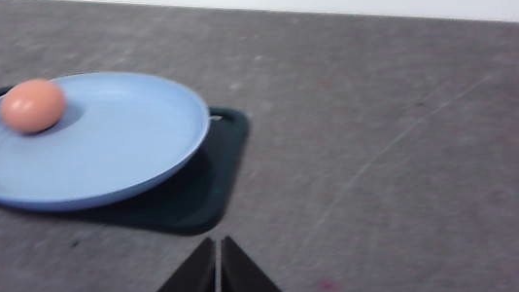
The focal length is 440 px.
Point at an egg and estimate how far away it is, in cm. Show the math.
Pixel: (31, 107)
Endpoints: (1, 116), (63, 96)
Size in the image = √((63 - 1)² + (116 - 96)²) = 65 px
Real size ≈ 5.3 cm
Distance from the camera = focal length · real size / size in the image = 440 · 5.3 / 65 = 35.9 cm
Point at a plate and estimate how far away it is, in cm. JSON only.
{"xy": [128, 128], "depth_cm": 39.2}
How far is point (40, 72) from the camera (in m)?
0.518
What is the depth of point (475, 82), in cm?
49.4
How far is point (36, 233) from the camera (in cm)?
29.8
